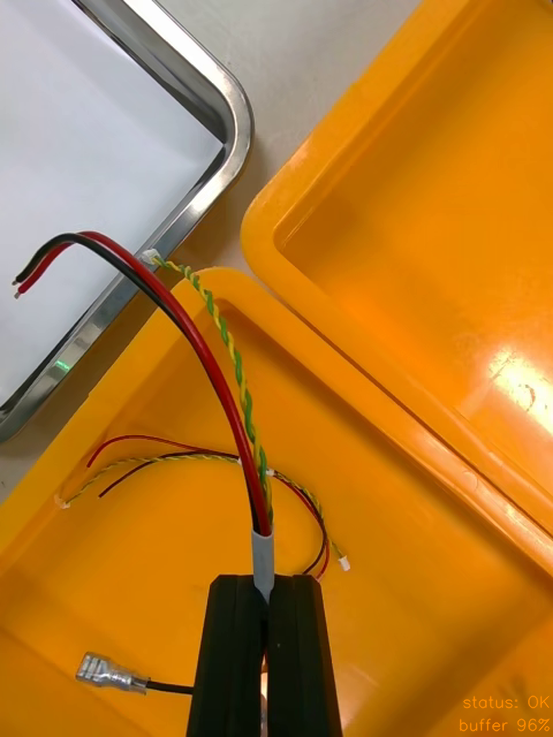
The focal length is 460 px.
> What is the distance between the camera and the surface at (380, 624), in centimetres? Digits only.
30.7
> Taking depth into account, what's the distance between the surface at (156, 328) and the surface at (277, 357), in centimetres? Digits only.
9.1
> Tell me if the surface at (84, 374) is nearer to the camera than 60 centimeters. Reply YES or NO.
YES
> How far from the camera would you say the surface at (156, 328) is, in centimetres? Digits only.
21.3
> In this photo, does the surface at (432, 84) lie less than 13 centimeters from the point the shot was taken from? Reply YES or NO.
NO
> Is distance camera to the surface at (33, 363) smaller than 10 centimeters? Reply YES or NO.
NO
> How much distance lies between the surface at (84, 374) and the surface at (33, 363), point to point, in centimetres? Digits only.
3.2
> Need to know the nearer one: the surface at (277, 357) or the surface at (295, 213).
surface at (295, 213)
